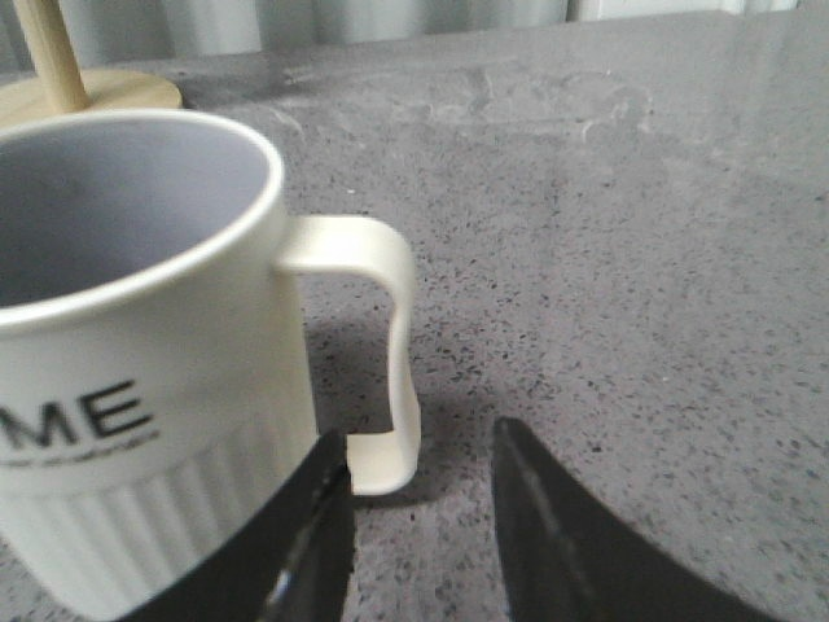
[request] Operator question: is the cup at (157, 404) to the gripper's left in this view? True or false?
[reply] true
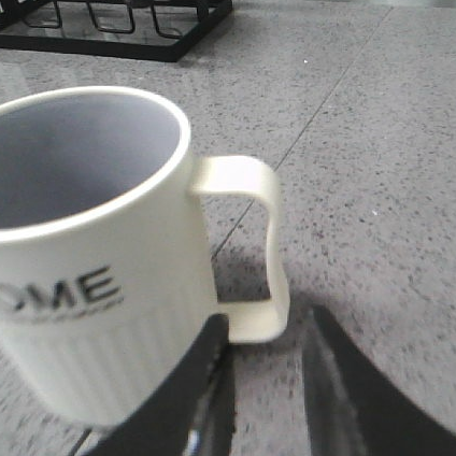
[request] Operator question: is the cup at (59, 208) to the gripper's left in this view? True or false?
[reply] true
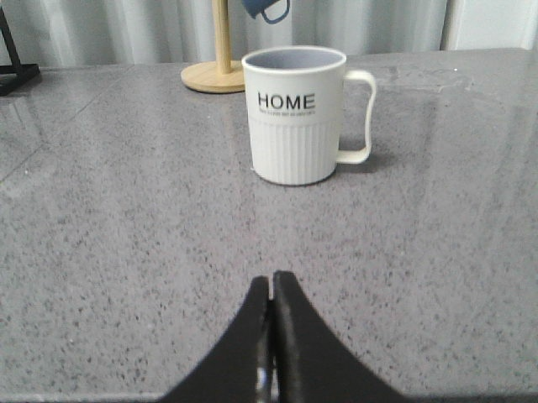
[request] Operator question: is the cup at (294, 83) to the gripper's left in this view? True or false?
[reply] false
